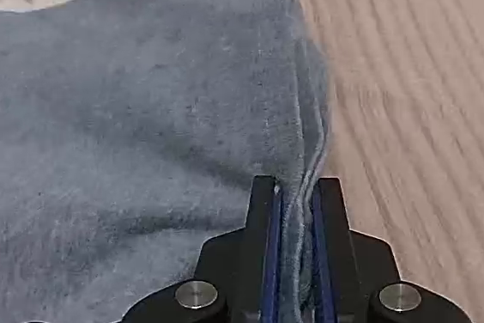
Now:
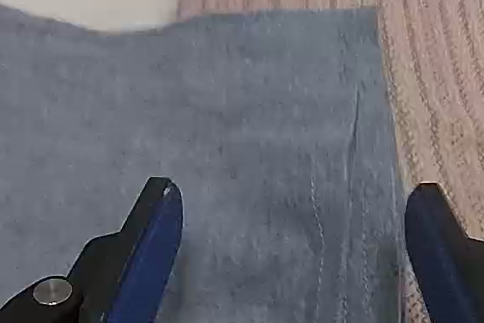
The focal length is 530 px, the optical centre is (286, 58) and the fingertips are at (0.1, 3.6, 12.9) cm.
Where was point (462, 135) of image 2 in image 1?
[369, 97]
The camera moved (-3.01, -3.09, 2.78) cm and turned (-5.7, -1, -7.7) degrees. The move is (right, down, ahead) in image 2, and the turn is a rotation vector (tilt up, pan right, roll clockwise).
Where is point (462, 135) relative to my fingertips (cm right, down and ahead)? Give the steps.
In image 1: (369, 97)
Lens distortion: too large to triangulate
Estimated depth: about 19.7 cm
Right of the camera: about 6.8 cm
Down from the camera: about 3.0 cm
From the fingertips = (right, down, depth) - fingertips = (6.8, 3.0, 19.7) - (0.1, 3.6, 12.9) = (6.7, -0.6, 6.8) cm
Would the fingertips close on that exact spot? no
